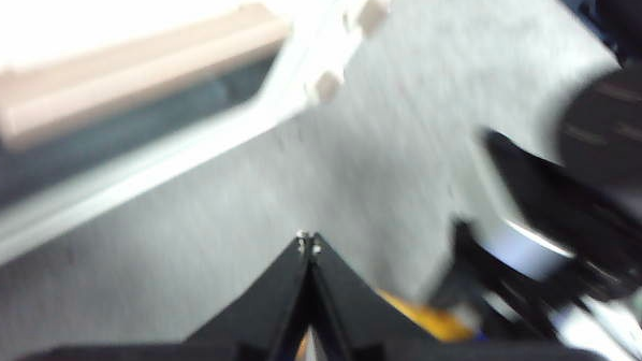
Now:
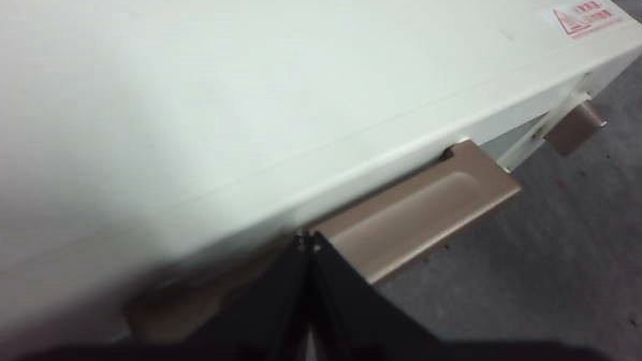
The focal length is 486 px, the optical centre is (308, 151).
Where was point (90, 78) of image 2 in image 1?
out of view
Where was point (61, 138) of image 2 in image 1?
out of view
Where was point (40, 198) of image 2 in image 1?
out of view
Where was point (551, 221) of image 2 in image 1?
[389, 118]
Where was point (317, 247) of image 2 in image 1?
on the gripper
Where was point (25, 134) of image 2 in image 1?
out of view
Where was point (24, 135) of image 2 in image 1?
out of view
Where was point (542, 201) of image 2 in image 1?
[384, 103]
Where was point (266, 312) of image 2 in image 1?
on the gripper
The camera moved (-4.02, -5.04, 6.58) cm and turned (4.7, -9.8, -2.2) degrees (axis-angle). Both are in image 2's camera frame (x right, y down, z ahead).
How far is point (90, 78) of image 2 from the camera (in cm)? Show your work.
In image 1: out of view, so can't triangulate
Depth by eye ≈ 15.0 cm
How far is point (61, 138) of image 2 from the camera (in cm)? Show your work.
In image 1: out of view, so can't triangulate
Depth by eye ≈ 13.7 cm
